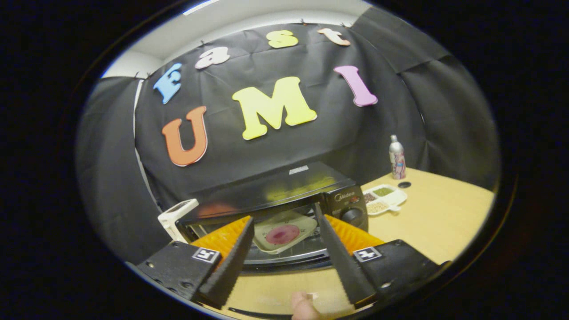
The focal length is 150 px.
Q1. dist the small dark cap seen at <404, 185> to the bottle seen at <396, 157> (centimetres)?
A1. roughly 13.4 cm

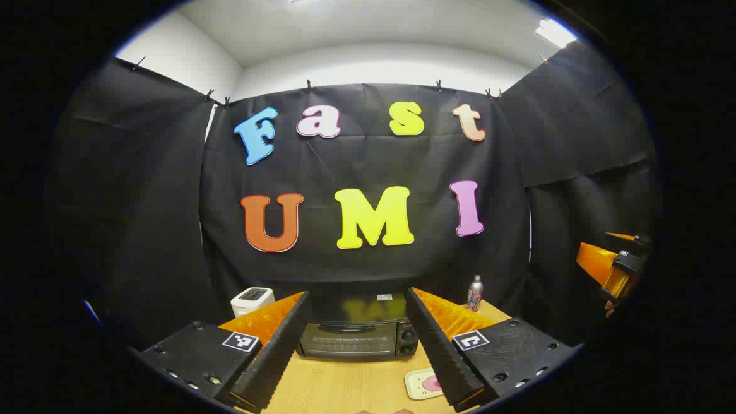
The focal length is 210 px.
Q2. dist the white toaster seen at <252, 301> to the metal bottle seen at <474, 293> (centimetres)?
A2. roughly 77.8 cm

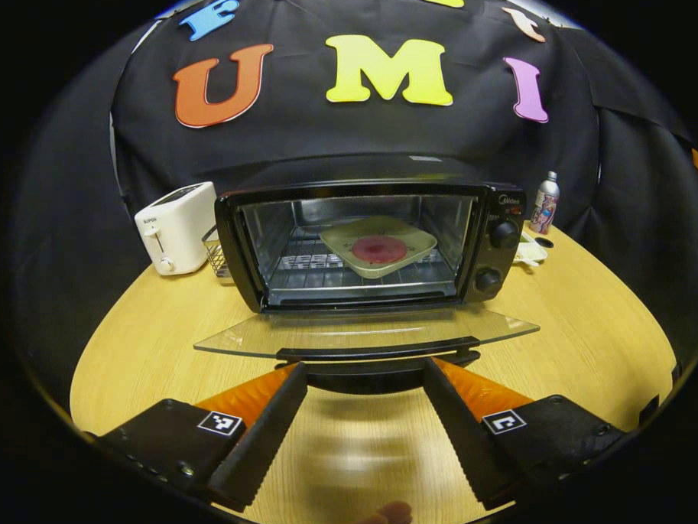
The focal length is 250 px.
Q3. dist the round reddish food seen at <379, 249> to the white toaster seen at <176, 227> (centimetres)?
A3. roughly 34.6 cm

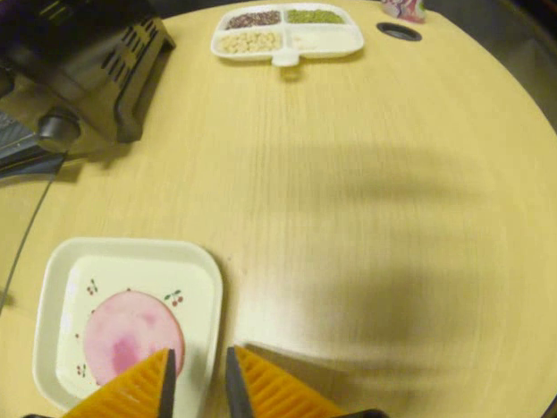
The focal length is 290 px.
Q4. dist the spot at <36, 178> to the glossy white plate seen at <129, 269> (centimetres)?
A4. roughly 18.9 cm

